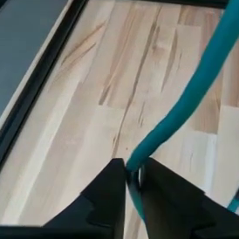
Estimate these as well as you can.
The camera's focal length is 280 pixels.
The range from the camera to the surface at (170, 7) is 21.7 inches.
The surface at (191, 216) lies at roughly 2.5 inches from the camera.
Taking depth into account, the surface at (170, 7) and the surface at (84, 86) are 9.6 inches apart.
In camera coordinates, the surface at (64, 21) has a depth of 20.5 inches.
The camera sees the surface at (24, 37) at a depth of 68.4 inches.
